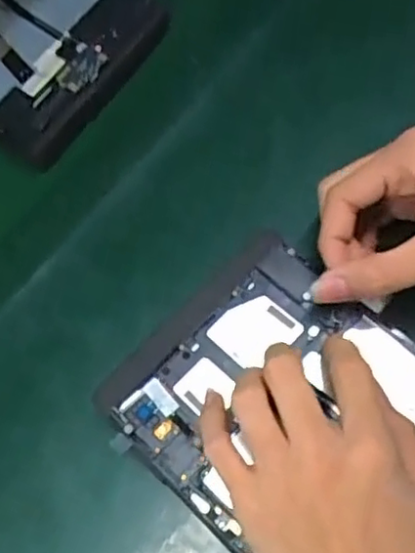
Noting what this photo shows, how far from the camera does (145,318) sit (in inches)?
16.67

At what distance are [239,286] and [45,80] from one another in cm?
21.9

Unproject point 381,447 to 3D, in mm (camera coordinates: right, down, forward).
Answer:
(79, 78, 295)

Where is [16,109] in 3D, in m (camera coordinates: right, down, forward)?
(-0.139, -0.120, 0.471)

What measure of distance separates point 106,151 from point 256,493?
0.277 m

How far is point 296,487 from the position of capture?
28.7cm

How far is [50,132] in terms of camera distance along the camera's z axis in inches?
18.41

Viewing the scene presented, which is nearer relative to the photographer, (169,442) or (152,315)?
(169,442)

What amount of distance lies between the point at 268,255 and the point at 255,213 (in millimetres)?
62

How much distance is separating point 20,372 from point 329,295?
20.0 centimetres

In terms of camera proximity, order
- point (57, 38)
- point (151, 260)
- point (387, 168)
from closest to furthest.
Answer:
point (387, 168) < point (151, 260) < point (57, 38)

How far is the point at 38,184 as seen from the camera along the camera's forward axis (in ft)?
1.507

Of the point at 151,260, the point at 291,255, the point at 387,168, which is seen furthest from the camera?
the point at 151,260

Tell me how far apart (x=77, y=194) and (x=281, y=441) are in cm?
24.2

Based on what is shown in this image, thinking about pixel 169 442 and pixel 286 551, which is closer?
pixel 286 551

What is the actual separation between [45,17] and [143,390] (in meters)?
0.304

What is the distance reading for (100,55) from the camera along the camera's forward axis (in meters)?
0.480

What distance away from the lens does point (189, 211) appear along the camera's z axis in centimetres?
45.4

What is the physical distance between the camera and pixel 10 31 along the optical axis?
50.1 cm

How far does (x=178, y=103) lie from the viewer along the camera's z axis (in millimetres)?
479

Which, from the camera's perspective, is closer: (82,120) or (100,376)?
(100,376)

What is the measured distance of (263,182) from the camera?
461mm

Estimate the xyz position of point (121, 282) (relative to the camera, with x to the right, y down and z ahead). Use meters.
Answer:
(-0.058, 0.005, 0.434)
